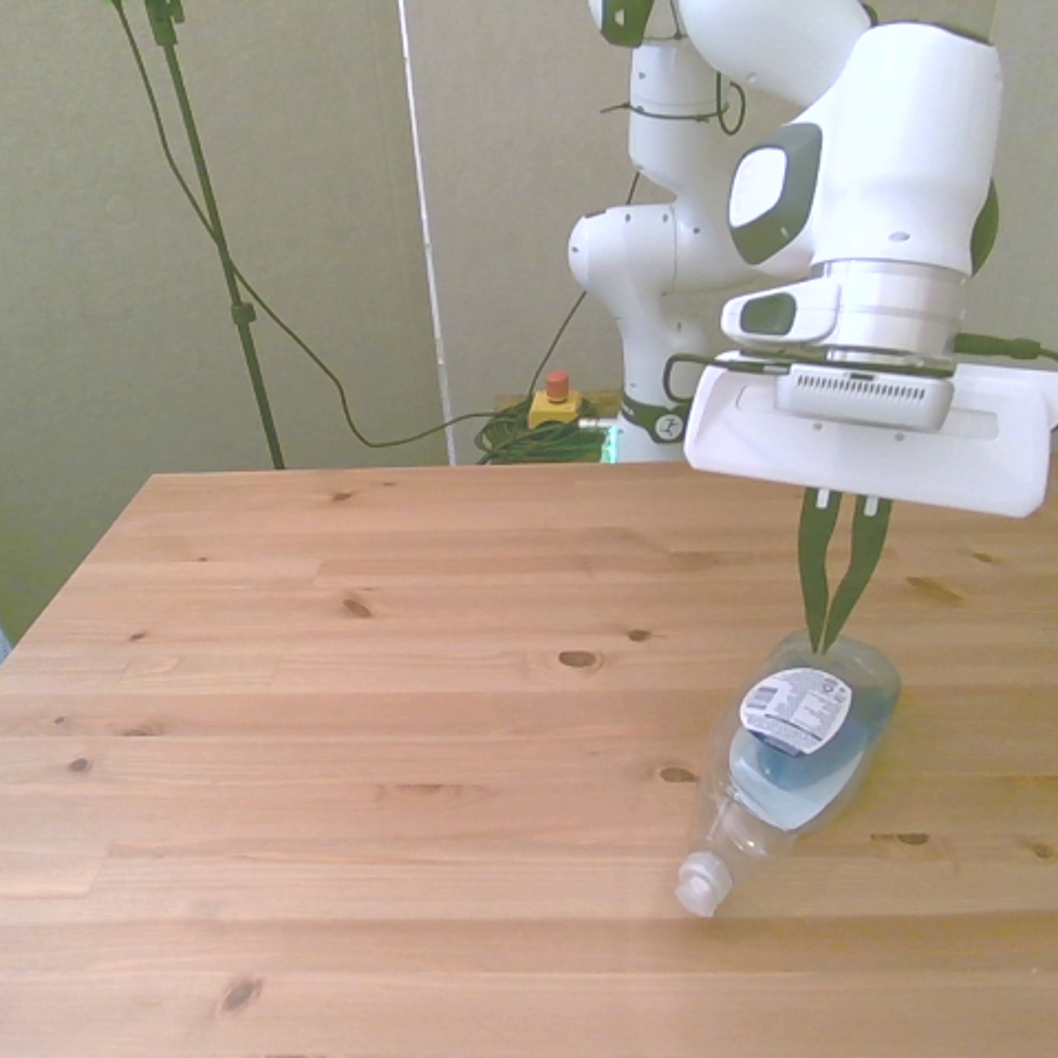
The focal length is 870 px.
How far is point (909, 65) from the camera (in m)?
0.453
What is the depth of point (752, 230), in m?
0.548
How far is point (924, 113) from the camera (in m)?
0.450
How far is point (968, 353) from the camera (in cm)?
49.0
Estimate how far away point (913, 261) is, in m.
0.461
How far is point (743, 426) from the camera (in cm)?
53.0
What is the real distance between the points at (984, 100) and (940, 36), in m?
0.040
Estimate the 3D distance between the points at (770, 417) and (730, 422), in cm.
2.4
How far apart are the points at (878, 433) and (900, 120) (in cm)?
16.5
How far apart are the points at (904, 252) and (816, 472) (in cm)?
13.0
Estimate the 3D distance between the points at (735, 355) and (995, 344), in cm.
14.1
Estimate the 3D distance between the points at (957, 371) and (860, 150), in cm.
13.1
